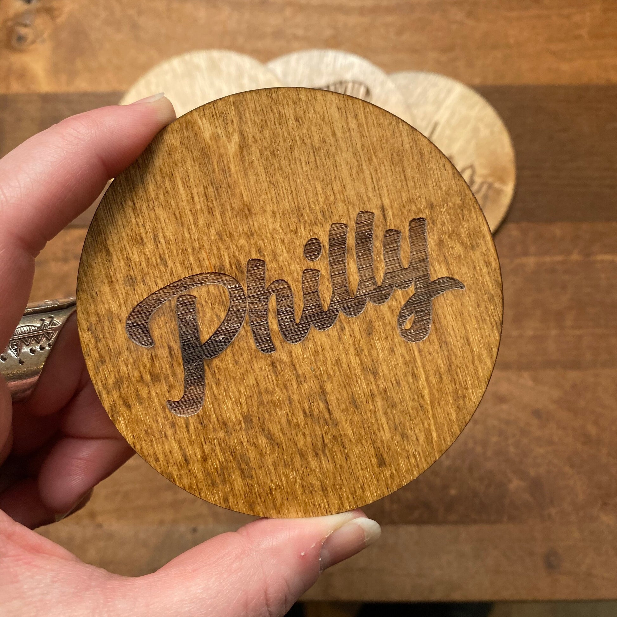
1. The light wood coaster near 290,304 or the point at 166,530, which one's closer?
The light wood coaster near 290,304 is the nearer one.
2. Taking depth into account, what's the distance between the point at 495,170 and the light wood coaster near 290,304 (inches)? No need to be exact.
That's roughly 4 in.
3. Where along the depth axis is the point at 495,170, counting from the camera (inches)? No need to be exact.
Depth: 9 in.
4. Say which is nearer to the lens: the point at 290,465 or the point at 489,86.
The point at 290,465 is the nearer one.
